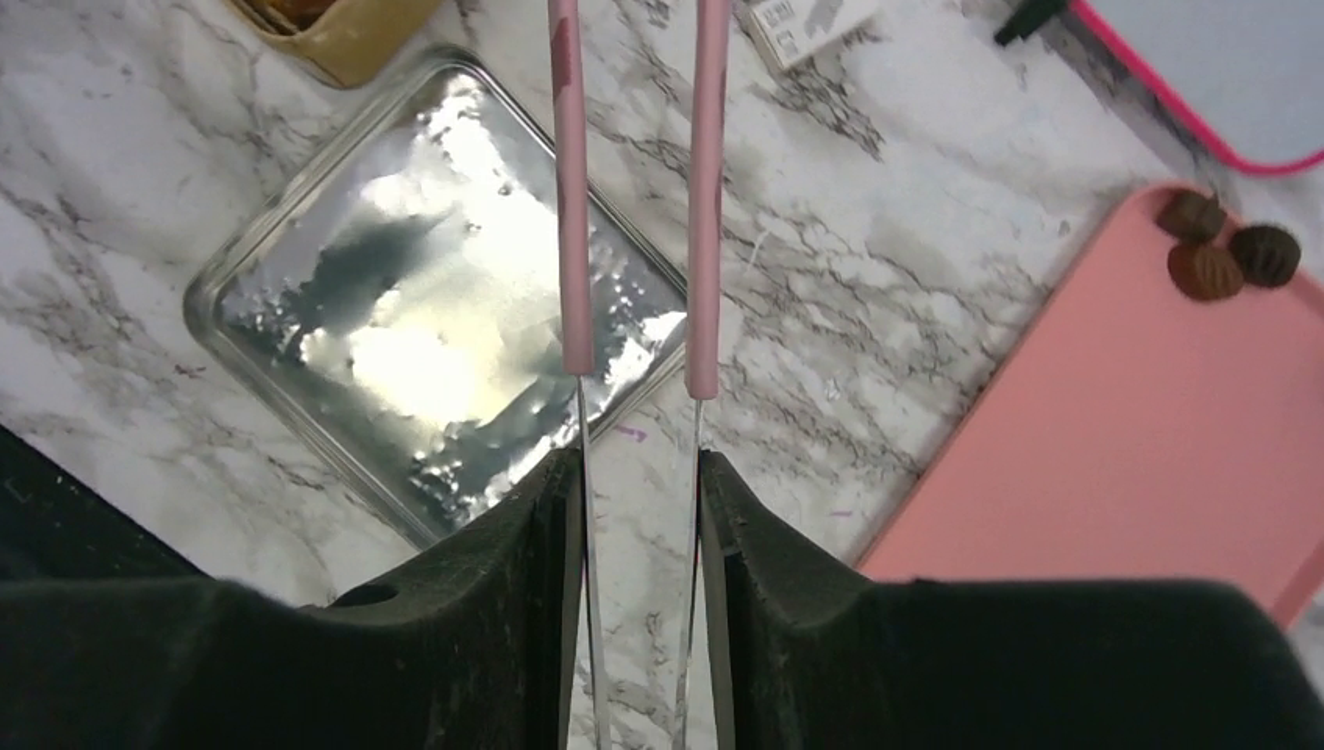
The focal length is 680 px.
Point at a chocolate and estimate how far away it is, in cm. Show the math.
Pixel: (1267, 249)
Edge pixels: (1265, 225), (1265, 286)
Span in the image = 286 - 225 = 61 px
True span: about 3.0 cm
Depth = focal length * true span / span in the image = 680 * 3.0 / 61 = 33.4 cm
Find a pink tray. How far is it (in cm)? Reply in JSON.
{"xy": [1128, 467], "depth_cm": 36.0}
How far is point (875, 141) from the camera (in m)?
0.334
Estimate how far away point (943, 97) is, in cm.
33.4
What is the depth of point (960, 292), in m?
0.346
